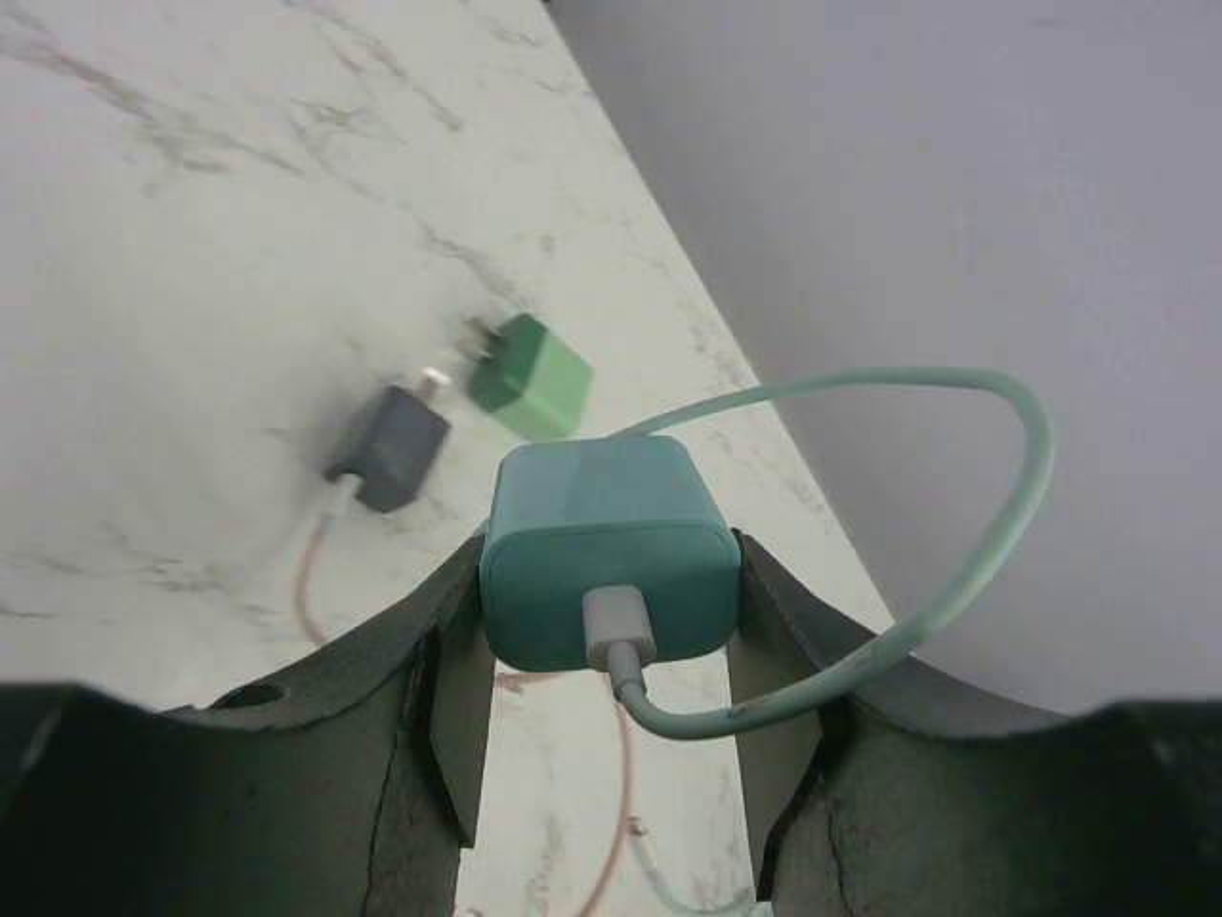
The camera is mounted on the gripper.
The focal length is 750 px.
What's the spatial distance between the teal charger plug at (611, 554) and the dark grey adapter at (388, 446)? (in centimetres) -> ~15.8 cm
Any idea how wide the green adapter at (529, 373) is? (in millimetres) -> ~51 mm
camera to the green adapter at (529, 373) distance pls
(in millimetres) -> ~313 mm
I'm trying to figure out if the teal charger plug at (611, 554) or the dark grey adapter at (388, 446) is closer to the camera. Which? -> the teal charger plug
